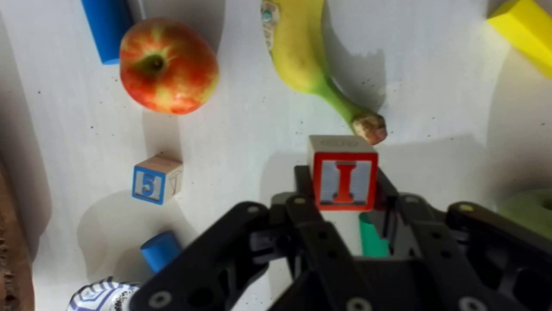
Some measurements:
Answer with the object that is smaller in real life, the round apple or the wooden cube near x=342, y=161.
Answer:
the wooden cube
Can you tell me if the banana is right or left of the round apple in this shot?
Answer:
right
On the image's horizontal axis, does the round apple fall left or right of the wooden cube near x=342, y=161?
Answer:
left
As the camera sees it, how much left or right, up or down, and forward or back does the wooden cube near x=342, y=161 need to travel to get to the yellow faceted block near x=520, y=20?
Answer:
11.7 cm right, then 8.4 cm up, then 4.7 cm forward
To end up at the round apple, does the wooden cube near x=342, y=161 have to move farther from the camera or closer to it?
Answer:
farther
